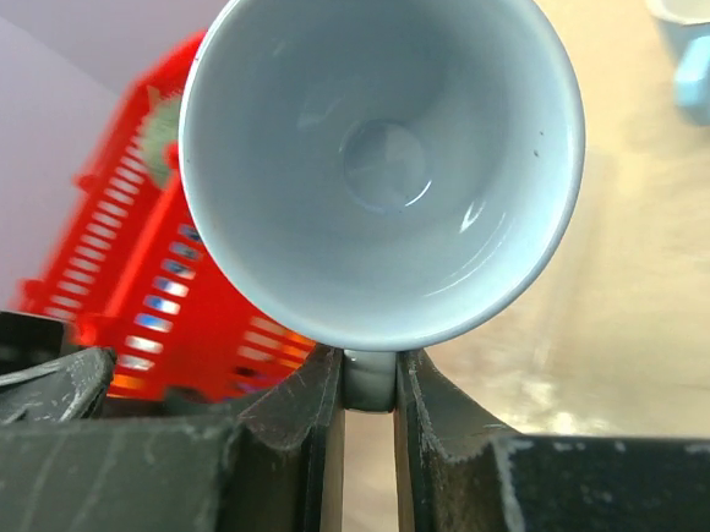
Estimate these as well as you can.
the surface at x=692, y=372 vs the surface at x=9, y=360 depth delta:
4.5 cm.
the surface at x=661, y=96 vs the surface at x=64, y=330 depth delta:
11.2 cm.
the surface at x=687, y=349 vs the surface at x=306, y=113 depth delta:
16.3 cm.
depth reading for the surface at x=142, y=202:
64.7 cm.
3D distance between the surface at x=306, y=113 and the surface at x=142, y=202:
58.2 cm.
